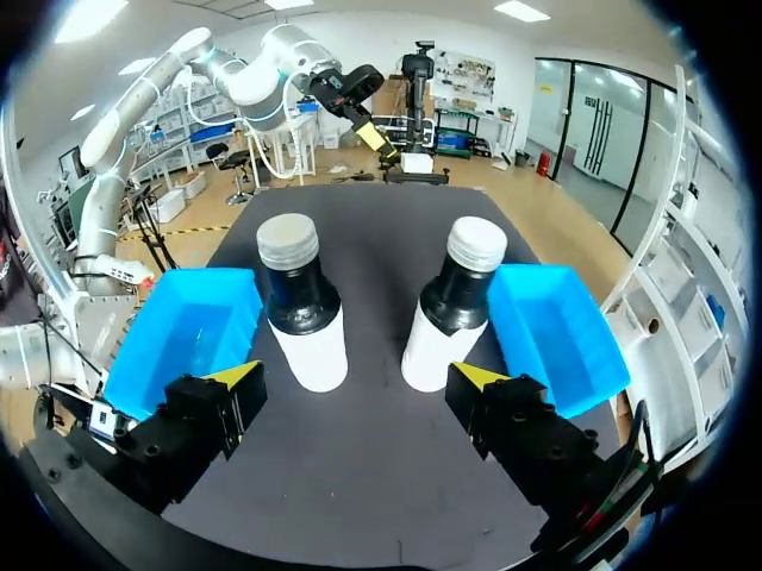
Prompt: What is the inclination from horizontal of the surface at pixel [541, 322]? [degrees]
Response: 2

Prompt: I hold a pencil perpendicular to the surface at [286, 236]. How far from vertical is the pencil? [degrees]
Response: 4

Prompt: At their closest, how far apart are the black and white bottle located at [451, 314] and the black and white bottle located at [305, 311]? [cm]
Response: 5.8

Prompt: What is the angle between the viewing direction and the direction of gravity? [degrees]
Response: 44

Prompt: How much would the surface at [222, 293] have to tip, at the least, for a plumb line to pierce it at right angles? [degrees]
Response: 87

